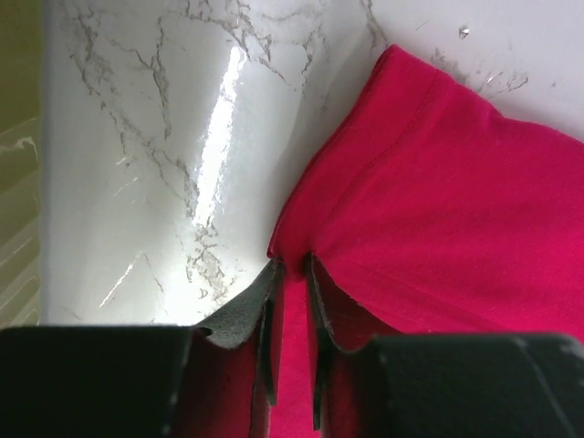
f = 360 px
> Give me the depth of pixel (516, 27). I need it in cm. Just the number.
10.8
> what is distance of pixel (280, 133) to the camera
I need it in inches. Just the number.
5.0
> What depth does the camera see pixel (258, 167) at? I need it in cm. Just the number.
13.3
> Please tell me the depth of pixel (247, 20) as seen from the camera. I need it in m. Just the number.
0.109
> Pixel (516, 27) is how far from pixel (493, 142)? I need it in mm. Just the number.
35
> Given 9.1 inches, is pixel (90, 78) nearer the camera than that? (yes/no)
yes
